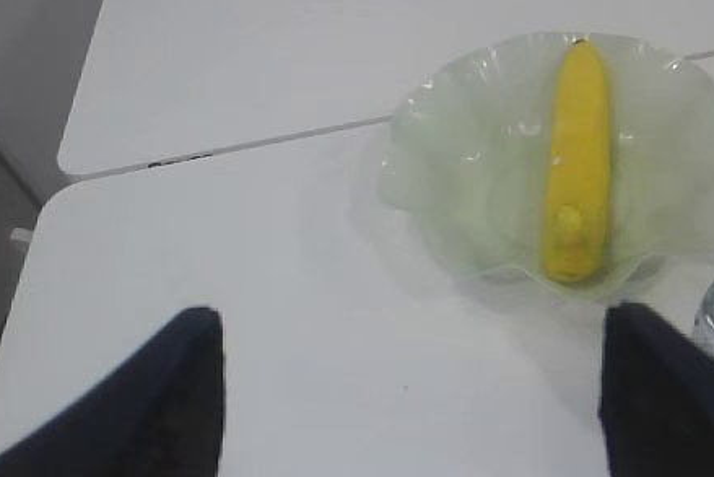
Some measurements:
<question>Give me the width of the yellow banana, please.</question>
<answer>About 1.4 inches.</answer>
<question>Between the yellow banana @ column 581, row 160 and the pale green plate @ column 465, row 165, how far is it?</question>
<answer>About 3.4 inches.</answer>
